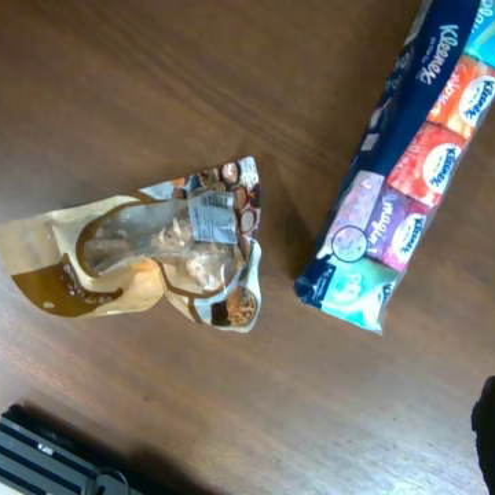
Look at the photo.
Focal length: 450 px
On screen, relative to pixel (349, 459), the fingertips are higher.
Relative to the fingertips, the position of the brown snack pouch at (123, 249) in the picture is higher.
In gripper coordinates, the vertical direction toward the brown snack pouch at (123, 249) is down.
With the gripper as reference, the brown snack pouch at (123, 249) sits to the left.
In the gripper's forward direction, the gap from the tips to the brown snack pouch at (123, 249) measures 9.9 inches.
